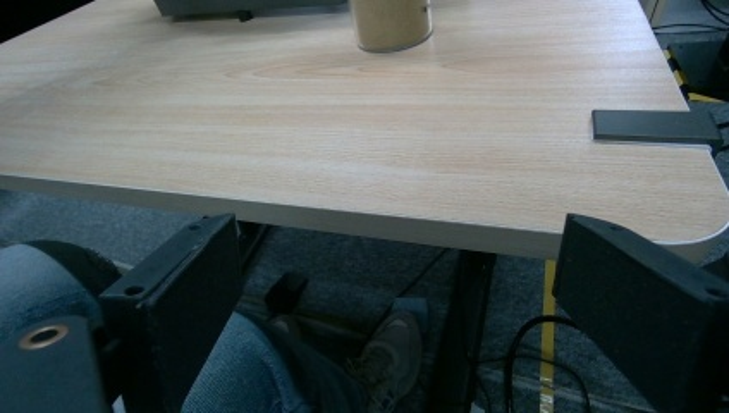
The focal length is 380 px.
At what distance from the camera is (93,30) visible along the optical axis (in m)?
0.483

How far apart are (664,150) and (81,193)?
12.06 inches

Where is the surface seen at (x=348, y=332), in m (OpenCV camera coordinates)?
(-0.031, 0.253, 0.747)

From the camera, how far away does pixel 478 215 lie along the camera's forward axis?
0.480 ft

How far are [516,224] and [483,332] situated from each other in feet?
2.076

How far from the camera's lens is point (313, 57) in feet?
0.943

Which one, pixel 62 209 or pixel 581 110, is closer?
pixel 581 110

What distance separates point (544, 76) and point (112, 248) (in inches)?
47.43

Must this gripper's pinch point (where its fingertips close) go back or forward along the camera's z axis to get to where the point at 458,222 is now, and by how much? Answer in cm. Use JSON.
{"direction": "forward", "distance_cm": 3.4}

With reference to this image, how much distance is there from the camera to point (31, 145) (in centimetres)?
27.0

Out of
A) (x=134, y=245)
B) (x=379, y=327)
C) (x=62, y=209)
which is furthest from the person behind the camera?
(x=62, y=209)

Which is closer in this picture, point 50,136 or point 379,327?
point 50,136

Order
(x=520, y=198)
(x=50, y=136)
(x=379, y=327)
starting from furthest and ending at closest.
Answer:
(x=379, y=327) → (x=50, y=136) → (x=520, y=198)

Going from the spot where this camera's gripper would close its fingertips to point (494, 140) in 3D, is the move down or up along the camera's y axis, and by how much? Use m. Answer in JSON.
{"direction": "up", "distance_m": 0.038}

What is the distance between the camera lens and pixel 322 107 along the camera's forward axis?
231mm

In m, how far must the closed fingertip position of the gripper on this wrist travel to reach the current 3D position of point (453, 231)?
0.046

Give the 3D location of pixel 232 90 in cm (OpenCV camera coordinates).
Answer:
(-9.6, -8.5, 27.3)

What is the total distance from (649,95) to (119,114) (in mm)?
339

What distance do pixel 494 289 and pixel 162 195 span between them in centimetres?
69.8

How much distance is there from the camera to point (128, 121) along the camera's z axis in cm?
27.0

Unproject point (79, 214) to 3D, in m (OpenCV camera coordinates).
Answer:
(-0.932, 0.026, 1.217)

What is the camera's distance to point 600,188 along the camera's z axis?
0.145m

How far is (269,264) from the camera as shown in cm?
91.6

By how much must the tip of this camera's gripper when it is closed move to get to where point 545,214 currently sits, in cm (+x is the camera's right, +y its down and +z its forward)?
(6.0, -0.4, 2.9)

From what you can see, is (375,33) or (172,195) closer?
(172,195)

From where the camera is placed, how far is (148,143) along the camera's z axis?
0.788 ft

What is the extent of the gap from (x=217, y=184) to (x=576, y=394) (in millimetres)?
669
